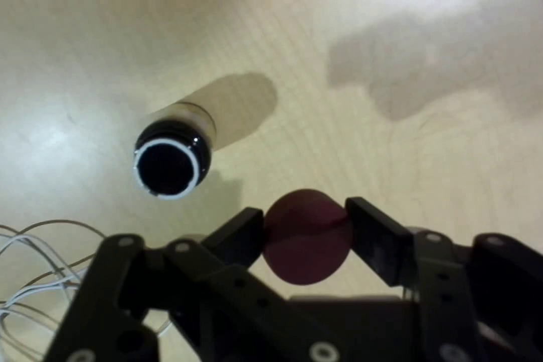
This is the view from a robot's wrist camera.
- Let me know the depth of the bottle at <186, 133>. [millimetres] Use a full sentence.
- The range from the camera to the bottle at <186, 133> is 213 millimetres.
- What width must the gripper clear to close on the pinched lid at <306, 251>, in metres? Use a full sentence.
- To fit around the pinched lid at <306, 251>, the fingers should spread 0.037 metres.
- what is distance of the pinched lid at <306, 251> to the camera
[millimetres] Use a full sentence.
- Looking through the camera, the pinched lid at <306, 251> is about 159 millimetres away.
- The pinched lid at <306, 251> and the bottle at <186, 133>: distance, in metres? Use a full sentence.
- The pinched lid at <306, 251> and the bottle at <186, 133> sit about 0.099 metres from each other.
